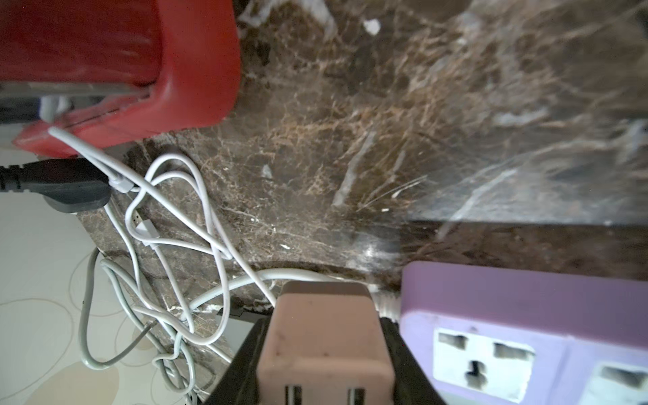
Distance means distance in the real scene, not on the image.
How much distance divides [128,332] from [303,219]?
43.6 cm

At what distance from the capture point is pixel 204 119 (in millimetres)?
101

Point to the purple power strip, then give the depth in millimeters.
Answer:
[525, 298], 87 millimeters

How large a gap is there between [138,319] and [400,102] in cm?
47.6

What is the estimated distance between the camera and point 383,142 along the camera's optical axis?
0.333 feet

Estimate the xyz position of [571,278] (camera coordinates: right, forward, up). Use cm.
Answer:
(10.0, 9.0, -2.8)

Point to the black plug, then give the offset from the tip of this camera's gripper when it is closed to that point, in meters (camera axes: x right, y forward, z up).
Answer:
(70, 186), offset (-0.173, 0.061, 0.061)

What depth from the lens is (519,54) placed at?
0.074 metres

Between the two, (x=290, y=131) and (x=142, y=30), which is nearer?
(x=142, y=30)

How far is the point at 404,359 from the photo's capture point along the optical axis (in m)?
0.070

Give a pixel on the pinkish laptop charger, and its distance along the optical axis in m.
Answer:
(324, 343), 0.071 m

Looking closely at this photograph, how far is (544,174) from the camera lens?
0.278 feet

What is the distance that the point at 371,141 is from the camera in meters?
0.104

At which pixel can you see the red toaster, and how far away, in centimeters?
[140, 52], 7.4 centimeters

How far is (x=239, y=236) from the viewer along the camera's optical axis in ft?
0.551

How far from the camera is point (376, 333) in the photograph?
7.5 cm

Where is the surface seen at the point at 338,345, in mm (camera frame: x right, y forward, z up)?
(5, 70, -41)

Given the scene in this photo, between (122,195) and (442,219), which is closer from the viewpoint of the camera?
(442,219)

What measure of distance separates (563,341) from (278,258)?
141 mm

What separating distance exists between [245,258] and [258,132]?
0.317 ft

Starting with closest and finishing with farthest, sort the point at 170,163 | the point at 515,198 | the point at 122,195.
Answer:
the point at 515,198 → the point at 170,163 → the point at 122,195
